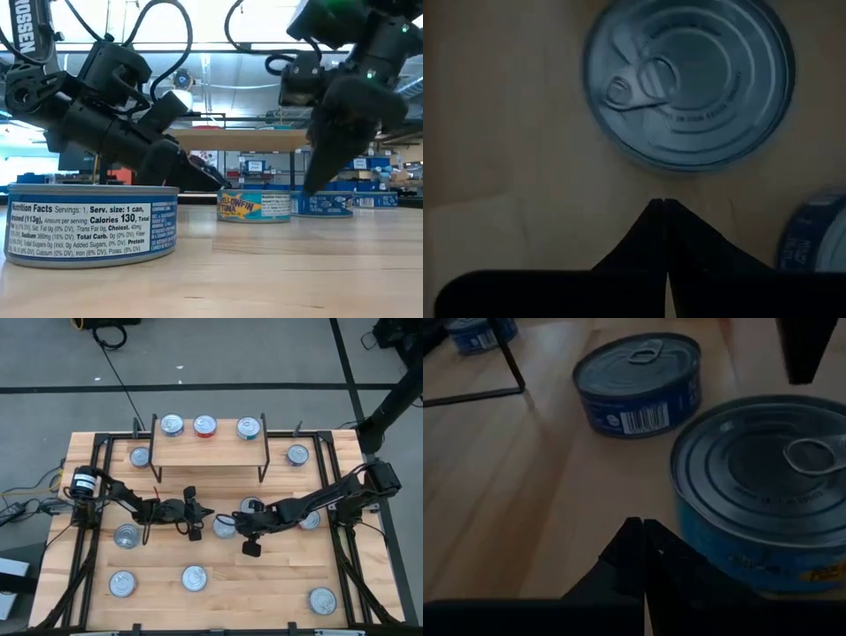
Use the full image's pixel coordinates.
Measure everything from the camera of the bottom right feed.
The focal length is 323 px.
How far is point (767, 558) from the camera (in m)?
0.10
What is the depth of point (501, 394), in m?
0.29
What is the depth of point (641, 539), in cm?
8.7
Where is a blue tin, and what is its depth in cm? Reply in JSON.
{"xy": [639, 383], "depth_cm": 19.2}
